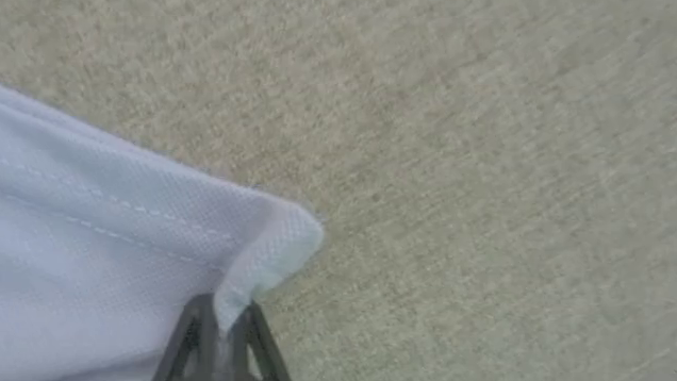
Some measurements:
Looking at this photo, what's the depth of the point at 18,333? Answer: approximately 3.5 inches
So how far away from us is the point at 289,81 in this picture? Answer: approximately 4.4 inches
Between the point at 663,126 and the point at 10,4, which is nearer the lens? Answer: the point at 10,4
